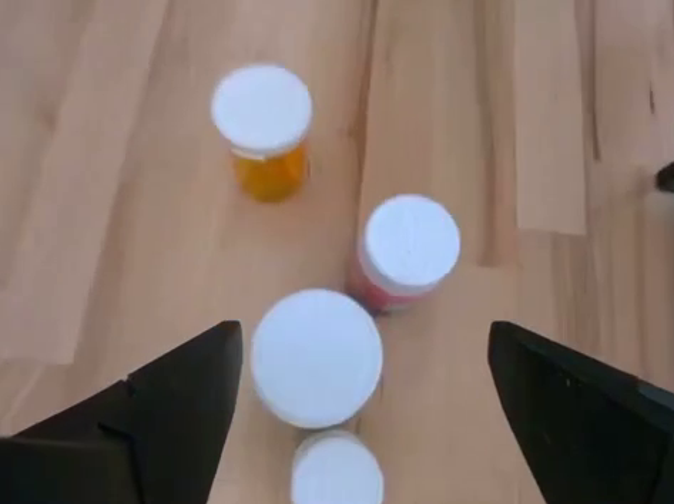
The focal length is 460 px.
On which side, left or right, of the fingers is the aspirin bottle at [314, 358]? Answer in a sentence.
To center on the aspirin bottle at [314, 358], the arm must translate left.
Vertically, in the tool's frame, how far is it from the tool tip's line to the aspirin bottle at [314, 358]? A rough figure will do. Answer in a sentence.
In the wrist camera image, the vertical offset of the aspirin bottle at [314, 358] from the gripper's pointing line is 1 inch down.
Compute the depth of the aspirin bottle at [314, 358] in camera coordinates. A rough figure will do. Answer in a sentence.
The distance between the lens and the aspirin bottle at [314, 358] is 6 inches.
